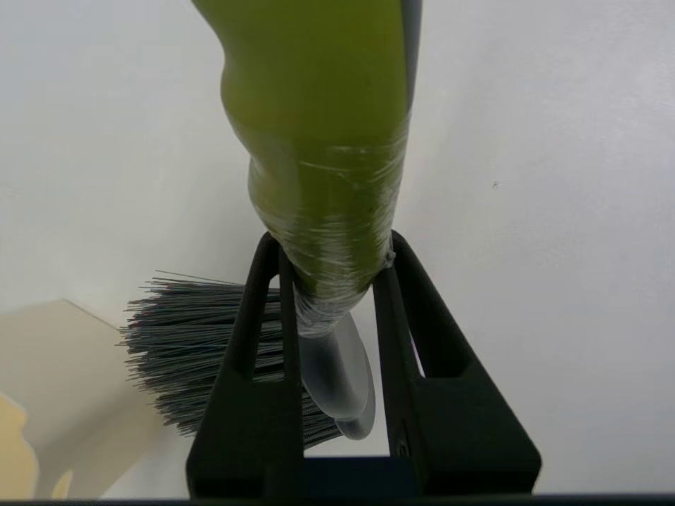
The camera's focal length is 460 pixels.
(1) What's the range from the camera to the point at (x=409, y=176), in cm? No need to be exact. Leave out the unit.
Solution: 26
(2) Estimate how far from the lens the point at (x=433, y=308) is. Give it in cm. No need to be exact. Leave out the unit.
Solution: 10
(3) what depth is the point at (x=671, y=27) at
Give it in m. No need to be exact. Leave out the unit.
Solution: 0.22
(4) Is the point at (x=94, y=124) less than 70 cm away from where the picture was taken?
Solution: yep
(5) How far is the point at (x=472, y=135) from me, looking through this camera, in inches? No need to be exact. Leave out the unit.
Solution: 10
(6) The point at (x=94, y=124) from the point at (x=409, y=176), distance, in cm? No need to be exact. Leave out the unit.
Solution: 22
